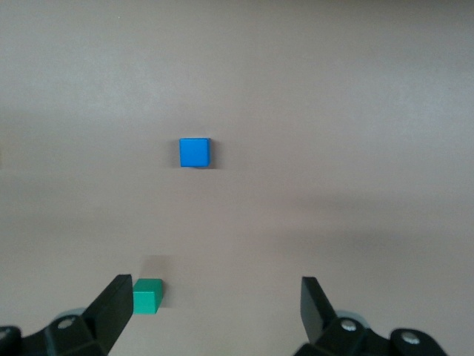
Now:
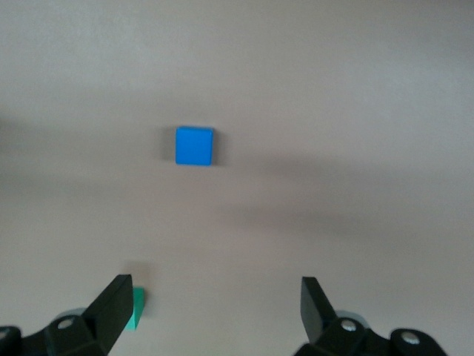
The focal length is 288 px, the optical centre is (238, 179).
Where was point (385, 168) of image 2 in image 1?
[363, 163]
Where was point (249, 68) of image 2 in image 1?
[239, 88]
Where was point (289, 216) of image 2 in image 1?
[283, 209]
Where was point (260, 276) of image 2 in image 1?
[262, 265]
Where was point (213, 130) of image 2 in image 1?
[214, 136]
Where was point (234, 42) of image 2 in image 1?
[226, 69]
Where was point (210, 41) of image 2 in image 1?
[208, 70]
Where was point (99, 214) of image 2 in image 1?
[125, 214]
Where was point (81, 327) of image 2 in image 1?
on the gripper
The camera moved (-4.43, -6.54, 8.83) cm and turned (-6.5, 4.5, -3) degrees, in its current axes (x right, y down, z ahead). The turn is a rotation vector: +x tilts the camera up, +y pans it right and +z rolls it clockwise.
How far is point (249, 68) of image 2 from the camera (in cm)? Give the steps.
Same point in image 1: (239, 88)
Lens distortion: small
Corrected for the turn = (239, 88) rotated by (6.5, -4.5, 3) degrees = (222, 50)
Parallax in x = 222 − 249 = -27 px
Pixels from centre = 222 − 238 = -16 px
Depth = (focal length × move right − pixels from centre × move ahead) ÷ parallax = (288 × (-4.43) − (-16) × 8.83) ÷ (-27) = (-1275.84 − (-141.28)) ÷ (-27) = -1134.56 ÷ (-27) = 42.0 cm
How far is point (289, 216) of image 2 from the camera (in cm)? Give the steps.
Same point in image 1: (283, 209)
Lens distortion: small
Corrected for the turn = (283, 209) rotated by (6.5, -4.5, 3) degrees = (259, 178)
Parallax in y = 178 − 216 = -38 px
Pixels from centre = 178 − 179 = -1 px
Depth = (focal length × move down − pixels from centre × move ahead) ÷ parallax = (288 × (-6.54) − (-1) × 8.83) ÷ (-38) = (-1883.52 − (-8.83)) ÷ (-38) = -1874.69 ÷ (-38) = 49.3 cm
